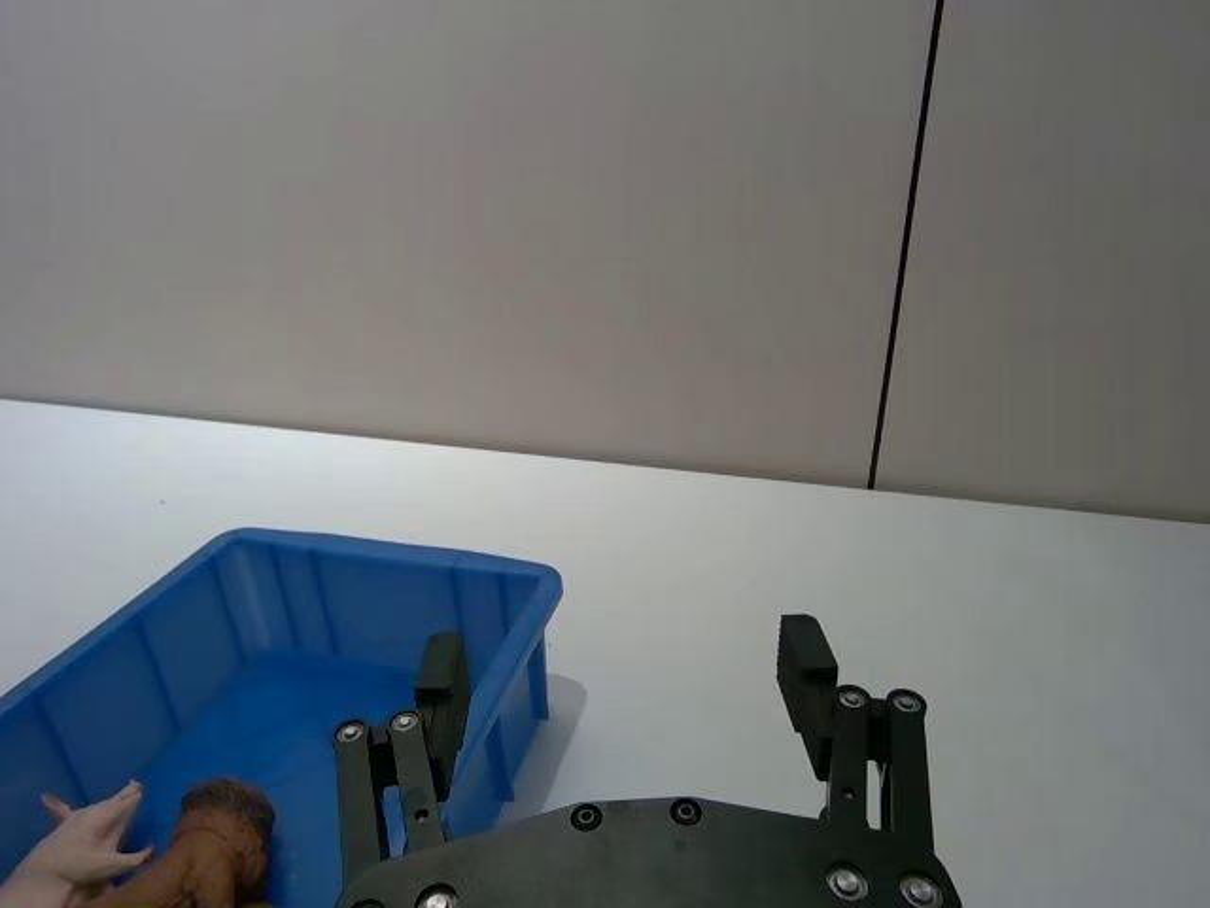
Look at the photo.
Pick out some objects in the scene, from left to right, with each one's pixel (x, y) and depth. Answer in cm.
1. pink pig figurine: [70, 865], 23.4 cm
2. brown lion figurine: [218, 854], 25.1 cm
3. blue plastic bin: [244, 661], 37.0 cm

